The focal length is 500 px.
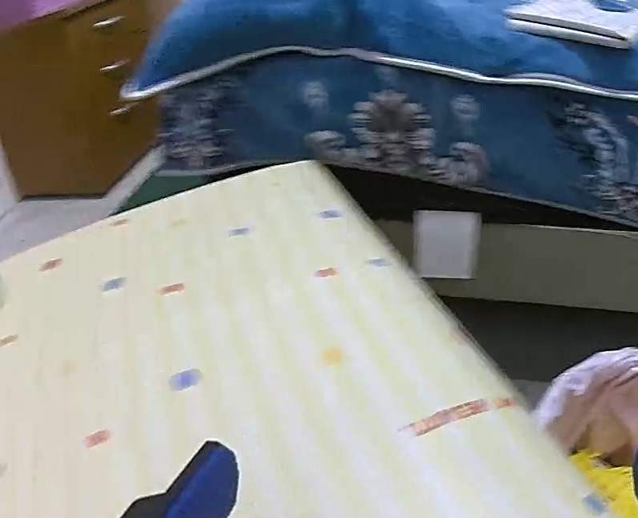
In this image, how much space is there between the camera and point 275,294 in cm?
36.6

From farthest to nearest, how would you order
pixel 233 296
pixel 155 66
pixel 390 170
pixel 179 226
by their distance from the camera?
pixel 390 170
pixel 155 66
pixel 179 226
pixel 233 296

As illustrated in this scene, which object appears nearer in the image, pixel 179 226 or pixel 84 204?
pixel 179 226

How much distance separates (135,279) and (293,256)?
0.451 feet

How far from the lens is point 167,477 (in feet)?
0.833

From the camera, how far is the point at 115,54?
1.354 meters

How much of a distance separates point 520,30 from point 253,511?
0.542 meters

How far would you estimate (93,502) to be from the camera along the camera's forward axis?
0.796ft

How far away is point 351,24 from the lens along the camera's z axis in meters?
0.518

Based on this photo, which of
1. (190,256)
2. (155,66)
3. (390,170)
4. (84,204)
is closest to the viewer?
(190,256)

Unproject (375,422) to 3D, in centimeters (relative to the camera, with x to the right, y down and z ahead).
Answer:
(3.0, 9.3, 26.9)

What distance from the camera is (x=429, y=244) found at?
2.223 feet

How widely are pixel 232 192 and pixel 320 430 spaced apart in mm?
294

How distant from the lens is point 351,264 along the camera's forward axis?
388 millimetres

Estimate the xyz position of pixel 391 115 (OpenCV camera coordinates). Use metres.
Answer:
(0.081, -0.174, 0.577)

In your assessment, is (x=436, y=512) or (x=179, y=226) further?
(x=179, y=226)

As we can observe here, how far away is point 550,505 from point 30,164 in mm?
1721

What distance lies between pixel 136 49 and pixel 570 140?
1398mm

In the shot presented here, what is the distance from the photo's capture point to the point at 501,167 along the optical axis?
57.6 centimetres

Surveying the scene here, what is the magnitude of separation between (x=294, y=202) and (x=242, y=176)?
85 millimetres

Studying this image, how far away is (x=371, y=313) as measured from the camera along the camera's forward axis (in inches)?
13.44

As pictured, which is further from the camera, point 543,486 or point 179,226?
point 179,226

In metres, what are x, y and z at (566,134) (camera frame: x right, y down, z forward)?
(0.282, -0.155, 0.518)
